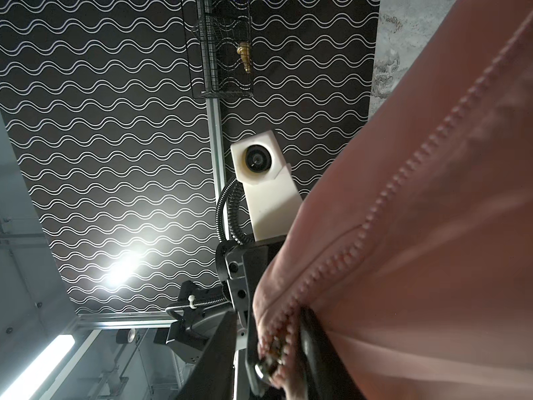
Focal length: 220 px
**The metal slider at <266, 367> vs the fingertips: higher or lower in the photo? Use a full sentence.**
The metal slider at <266, 367> is lower in the photo.

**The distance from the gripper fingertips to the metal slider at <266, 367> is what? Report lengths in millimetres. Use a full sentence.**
Measured from the fingertips, the metal slider at <266, 367> is 15 mm away.

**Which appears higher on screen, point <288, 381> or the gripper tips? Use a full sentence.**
The gripper tips are higher in the picture.

